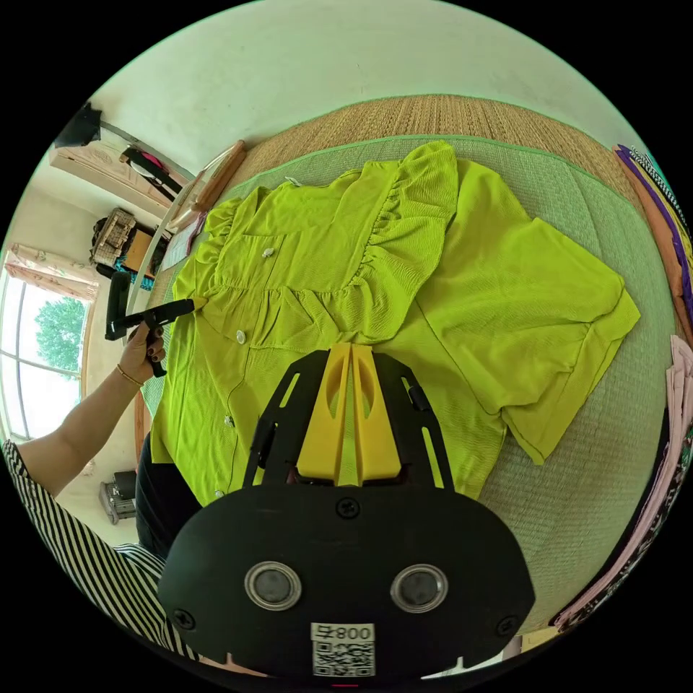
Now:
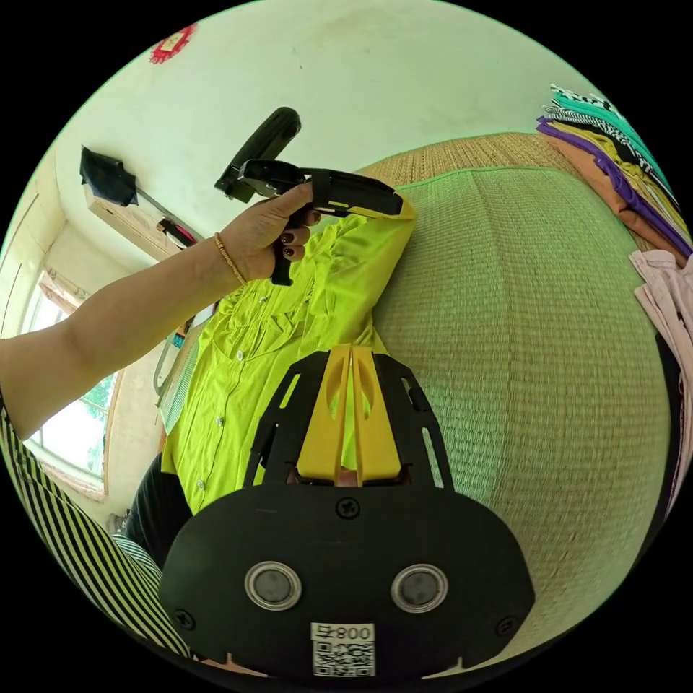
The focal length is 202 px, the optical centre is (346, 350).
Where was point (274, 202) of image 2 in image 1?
moved
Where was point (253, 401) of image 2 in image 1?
hidden
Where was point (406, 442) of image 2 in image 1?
on the gripper
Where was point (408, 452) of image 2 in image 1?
on the gripper
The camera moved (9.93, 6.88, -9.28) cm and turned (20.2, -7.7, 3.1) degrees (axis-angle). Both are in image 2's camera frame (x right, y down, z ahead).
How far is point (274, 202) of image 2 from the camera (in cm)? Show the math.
In image 1: it moved, so can't triangulate
Estimated depth ≈ 14.4 cm
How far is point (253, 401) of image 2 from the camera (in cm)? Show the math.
In image 1: hidden, so can't triangulate
Estimated depth ≈ 28.1 cm
